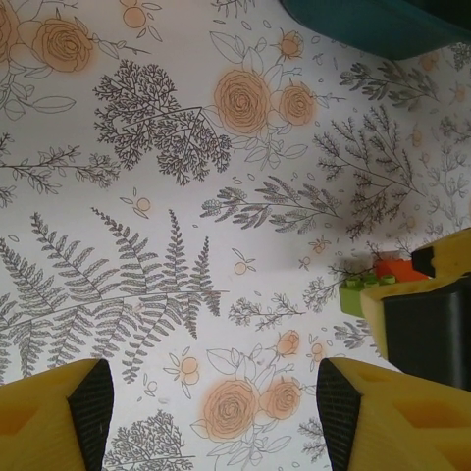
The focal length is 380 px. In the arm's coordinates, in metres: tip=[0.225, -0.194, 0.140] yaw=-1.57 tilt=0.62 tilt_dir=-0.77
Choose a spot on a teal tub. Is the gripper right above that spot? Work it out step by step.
Teal tub: pixel (386, 28)
Spot straight below the gripper: (108, 296)
Gap right in the image ≈ 0.156 m
Gap up in the image ≈ 0.155 m
Image right, in the arm's axes = (cos(yaw), sin(yaw)) = (cos(-1.57), sin(-1.57)) = (0.001, -1.000)
Image up, in the arm's axes = (-sin(yaw), cos(yaw)) = (1.000, 0.001)
Move = gap right × image right + gap up × image up = 0.156 × (0.001, -1.000) + 0.155 × (1.000, 0.001) = (0.155, -0.156) m
Goal = tip + move = (0.225, -0.194) + (0.155, -0.156) = (0.380, -0.350) m
Distance to move = √(0.155² + (-0.156)²) = 0.220 m
Lined up (within 0.02 m)? 0.220 ≥ 0.02, so no
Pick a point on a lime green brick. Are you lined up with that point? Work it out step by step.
Lime green brick: pixel (351, 288)
Spot straight below the gripper: (108, 296)
Gap right in the image ≈ 0.164 m
Gap up in the image ≈ -0.007 m, ignoring height (the point only appears above the landing spot because of the viewpoint)
Image right, in the arm's axes = (cos(yaw), sin(yaw)) = (cos(-1.57), sin(-1.57)) = (0.001, -1.000)
Image up, in the arm's axes = (-sin(yaw), cos(yaw)) = (1.000, 0.001)
Move = gap right × image right + gap up × image up = 0.164 × (0.001, -1.000) + (-0.007) × (1.000, 0.001) = (-0.007, -0.164) m
Goal = tip + move = (0.225, -0.194) + (-0.007, -0.164) = (0.218, -0.358) m
Distance to move = √((-0.007)² + (-0.164)²) = 0.164 m
Lined up (within 0.02 m)? 0.164 ≥ 0.02, so no
